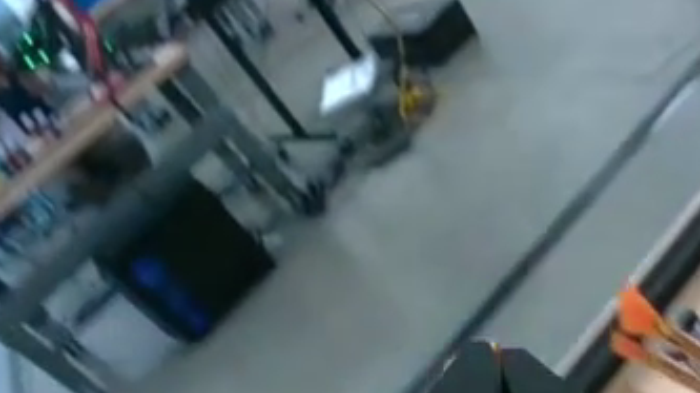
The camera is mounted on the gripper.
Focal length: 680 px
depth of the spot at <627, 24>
It's about 258.1 centimeters away.
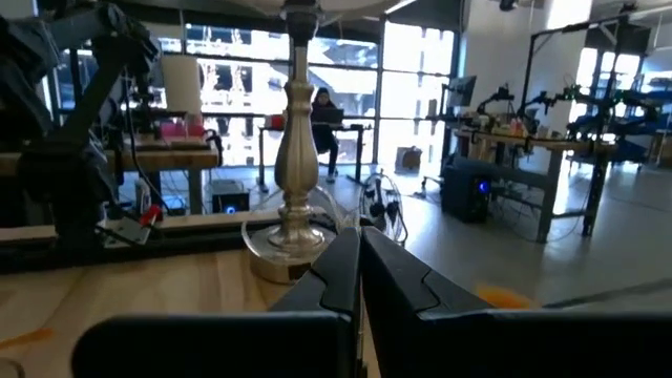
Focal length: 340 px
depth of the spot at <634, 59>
It's about 471.8 centimeters away.
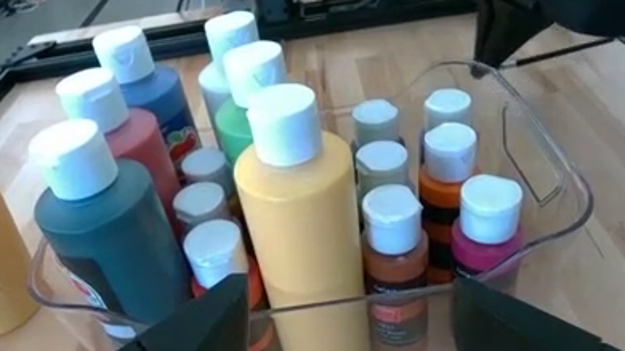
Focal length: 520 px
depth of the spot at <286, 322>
It's about 23.1 centimeters away.
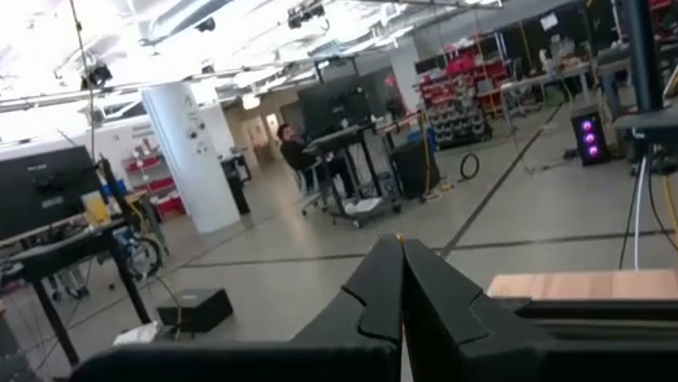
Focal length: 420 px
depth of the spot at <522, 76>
It's about 545.1 centimeters away.
